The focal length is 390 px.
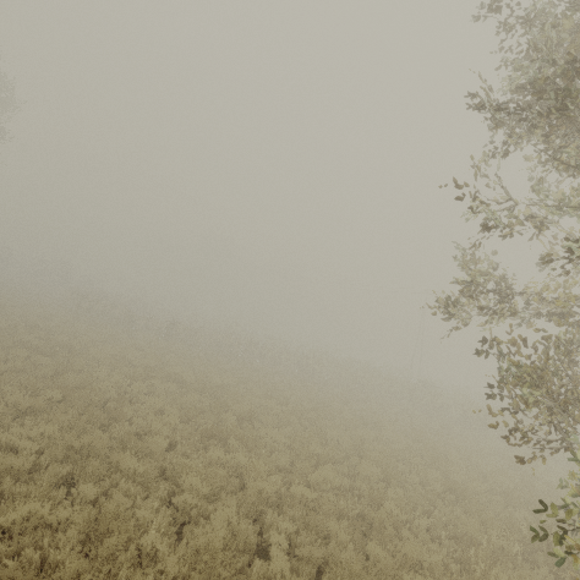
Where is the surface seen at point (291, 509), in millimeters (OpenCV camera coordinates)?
(67, 4540, 8675)

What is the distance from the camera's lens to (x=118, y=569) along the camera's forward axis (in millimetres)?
5730

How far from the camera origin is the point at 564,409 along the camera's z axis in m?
5.85

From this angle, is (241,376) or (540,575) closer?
(540,575)

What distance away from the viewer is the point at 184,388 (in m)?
16.2

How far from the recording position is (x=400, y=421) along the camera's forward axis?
20916mm

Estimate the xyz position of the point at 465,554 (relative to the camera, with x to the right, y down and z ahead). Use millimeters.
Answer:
(3563, 5288, 8284)

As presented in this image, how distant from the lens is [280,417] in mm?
15125

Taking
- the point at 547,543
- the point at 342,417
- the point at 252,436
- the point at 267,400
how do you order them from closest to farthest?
the point at 547,543 → the point at 252,436 → the point at 267,400 → the point at 342,417

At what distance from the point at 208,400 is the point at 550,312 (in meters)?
12.0

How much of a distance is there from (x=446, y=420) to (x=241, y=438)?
1735 cm

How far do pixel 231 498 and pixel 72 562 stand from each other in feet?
9.87

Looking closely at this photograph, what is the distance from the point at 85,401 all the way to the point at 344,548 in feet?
26.7

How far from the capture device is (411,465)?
1395 centimetres

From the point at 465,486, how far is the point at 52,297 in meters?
34.6

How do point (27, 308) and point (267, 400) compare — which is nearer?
point (267, 400)

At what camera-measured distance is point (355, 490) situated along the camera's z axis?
1096 cm

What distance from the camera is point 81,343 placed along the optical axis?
18659mm

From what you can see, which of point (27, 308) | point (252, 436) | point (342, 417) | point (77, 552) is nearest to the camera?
point (77, 552)

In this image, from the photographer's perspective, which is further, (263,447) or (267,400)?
(267,400)

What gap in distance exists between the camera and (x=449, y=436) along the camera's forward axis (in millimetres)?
20378

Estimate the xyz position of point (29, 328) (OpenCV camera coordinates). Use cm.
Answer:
(-1233, 173, 1950)
